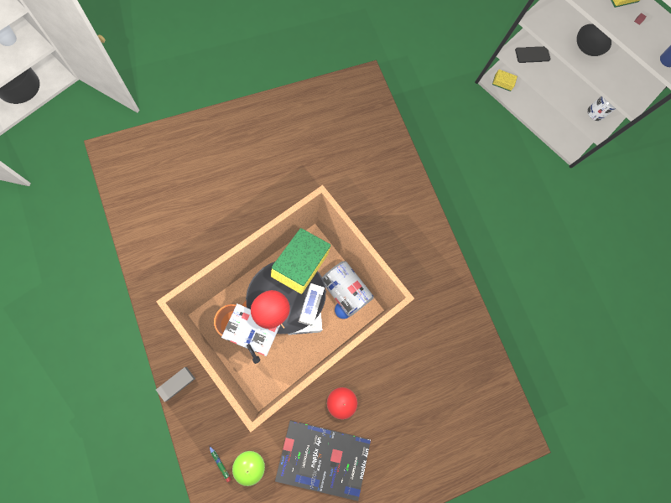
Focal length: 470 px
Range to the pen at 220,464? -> The camera is 1.027 m from the pen at 220,464.
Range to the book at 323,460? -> The camera is 1.051 m from the book at 323,460.
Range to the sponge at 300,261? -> The camera is 0.944 m from the sponge at 300,261.
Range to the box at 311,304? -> The camera is 0.962 m from the box at 311,304.
